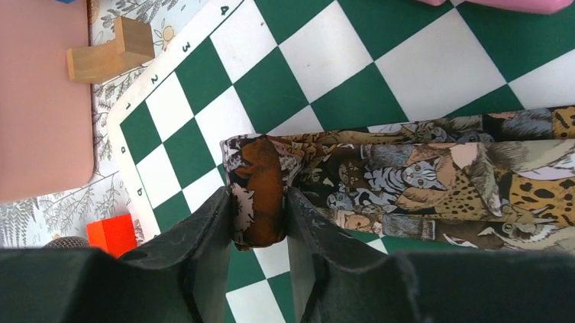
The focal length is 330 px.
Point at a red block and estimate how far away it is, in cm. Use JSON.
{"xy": [111, 232], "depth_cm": 24.8}
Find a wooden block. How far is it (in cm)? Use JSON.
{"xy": [97, 62], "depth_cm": 25.4}
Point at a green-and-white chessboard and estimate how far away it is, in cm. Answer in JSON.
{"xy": [311, 53], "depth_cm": 16.8}
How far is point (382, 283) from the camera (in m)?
0.037
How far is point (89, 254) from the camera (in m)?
0.033
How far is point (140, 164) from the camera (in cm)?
25.0
